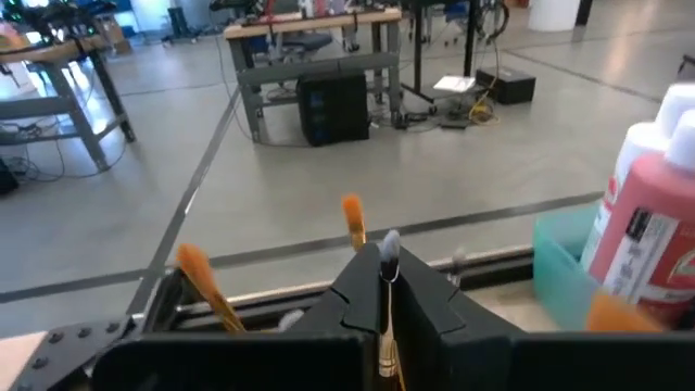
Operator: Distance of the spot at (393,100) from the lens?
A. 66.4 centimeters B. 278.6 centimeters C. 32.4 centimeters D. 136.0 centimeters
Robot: B
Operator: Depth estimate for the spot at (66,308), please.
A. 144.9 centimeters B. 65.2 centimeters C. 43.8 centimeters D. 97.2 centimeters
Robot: A
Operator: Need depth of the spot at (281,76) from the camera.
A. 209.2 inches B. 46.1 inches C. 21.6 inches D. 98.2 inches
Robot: D
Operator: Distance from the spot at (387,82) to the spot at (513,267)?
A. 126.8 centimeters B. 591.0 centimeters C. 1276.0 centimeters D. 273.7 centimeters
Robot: D
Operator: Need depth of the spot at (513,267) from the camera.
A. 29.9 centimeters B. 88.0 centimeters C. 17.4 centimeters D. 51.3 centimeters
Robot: A
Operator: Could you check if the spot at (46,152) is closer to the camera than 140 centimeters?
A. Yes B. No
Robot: B
